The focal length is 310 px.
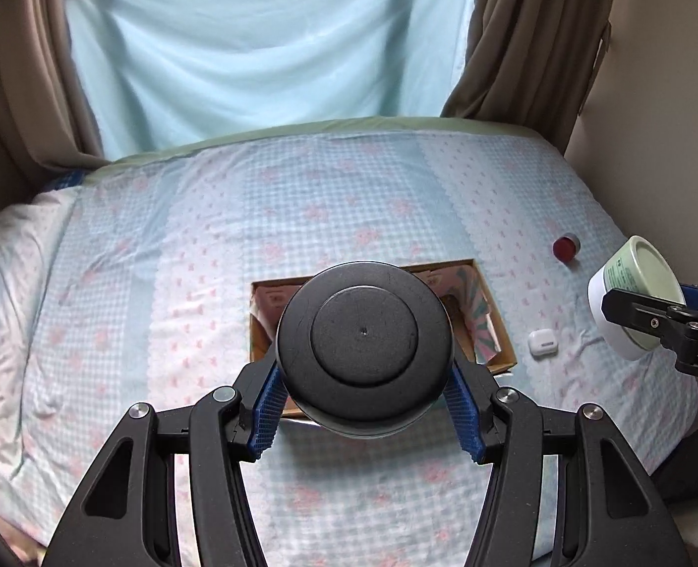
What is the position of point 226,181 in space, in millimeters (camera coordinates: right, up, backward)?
(-275, 221, -618)

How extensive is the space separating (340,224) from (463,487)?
1.590 feet

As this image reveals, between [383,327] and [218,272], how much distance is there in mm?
485

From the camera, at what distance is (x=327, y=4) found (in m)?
0.599

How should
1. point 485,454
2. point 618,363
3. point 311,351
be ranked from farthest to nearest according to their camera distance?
point 618,363 → point 311,351 → point 485,454

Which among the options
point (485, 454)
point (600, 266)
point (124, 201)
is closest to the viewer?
point (485, 454)

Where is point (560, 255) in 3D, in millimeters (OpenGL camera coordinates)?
(437, 52, -523)

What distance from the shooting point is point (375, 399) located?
0.075 m

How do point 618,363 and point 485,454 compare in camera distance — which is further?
point 618,363

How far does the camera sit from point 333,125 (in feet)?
2.394

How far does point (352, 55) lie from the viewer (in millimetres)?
762

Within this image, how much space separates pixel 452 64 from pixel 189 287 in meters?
1.041

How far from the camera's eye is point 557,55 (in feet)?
1.952

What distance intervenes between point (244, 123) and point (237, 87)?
14.0 cm

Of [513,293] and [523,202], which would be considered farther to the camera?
[523,202]

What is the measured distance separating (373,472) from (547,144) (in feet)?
3.267

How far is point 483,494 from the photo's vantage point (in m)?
0.319

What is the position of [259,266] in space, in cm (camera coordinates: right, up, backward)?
(-15.4, 2.7, -51.1)

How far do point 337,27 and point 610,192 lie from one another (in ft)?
3.369

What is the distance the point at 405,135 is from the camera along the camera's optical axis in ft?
2.326

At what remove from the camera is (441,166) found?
0.656 metres

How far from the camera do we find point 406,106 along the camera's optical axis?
95.4 centimetres

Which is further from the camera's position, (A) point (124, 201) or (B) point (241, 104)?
(B) point (241, 104)
